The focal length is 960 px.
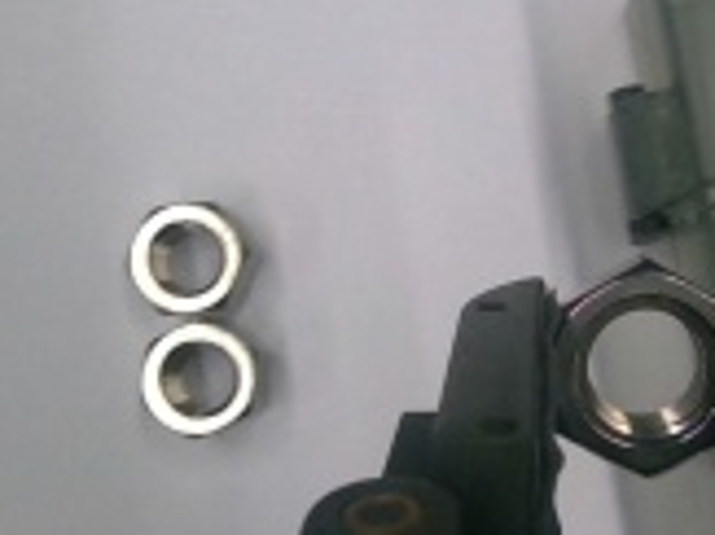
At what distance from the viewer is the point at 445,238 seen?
0.197 meters

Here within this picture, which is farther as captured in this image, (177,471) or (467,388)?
(177,471)

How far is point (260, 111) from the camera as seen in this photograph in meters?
0.204

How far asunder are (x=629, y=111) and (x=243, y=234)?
83 millimetres

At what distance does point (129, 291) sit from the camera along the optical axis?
0.674 feet

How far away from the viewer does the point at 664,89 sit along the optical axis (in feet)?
0.522

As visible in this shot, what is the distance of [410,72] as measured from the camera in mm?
201

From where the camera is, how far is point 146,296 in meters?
0.192

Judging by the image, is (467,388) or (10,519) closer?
(467,388)

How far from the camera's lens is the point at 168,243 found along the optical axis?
0.199 meters

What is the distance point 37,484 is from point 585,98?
0.136 m

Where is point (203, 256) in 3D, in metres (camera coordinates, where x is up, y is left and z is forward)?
(0.002, 0.030, 0.203)

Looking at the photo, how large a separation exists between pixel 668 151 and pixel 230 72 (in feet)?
0.307

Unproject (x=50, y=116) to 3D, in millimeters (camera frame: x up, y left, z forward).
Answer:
(30, 60, 210)

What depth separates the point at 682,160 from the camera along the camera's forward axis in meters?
0.155

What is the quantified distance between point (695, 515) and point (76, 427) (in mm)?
127
